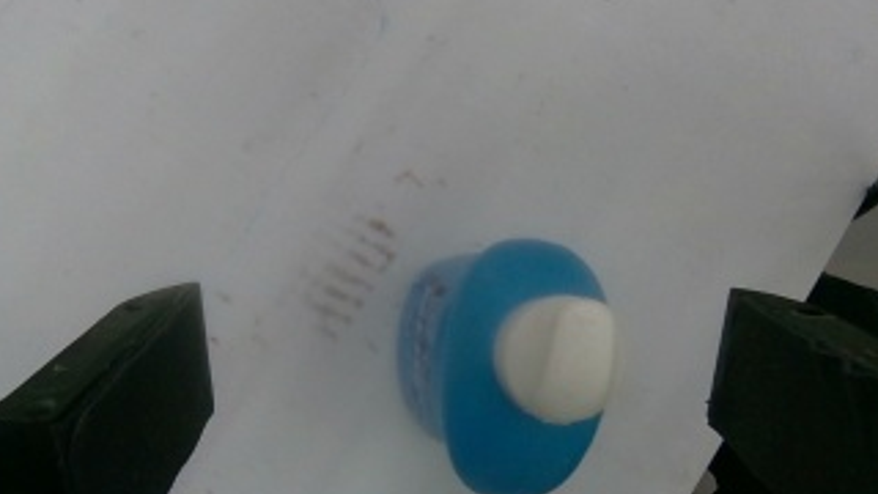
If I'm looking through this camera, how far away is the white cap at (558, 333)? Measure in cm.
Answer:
Measured from the camera, the white cap at (558, 333) is 14.3 cm away.
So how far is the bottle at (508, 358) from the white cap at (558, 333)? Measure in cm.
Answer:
The 3D distance between the bottle at (508, 358) and the white cap at (558, 333) comes to 1.6 cm.
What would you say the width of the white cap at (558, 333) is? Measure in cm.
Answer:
The width of the white cap at (558, 333) is 3.0 cm.
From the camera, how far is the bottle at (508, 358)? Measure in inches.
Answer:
The estimated depth of the bottle at (508, 358) from the camera is 6.0 in.
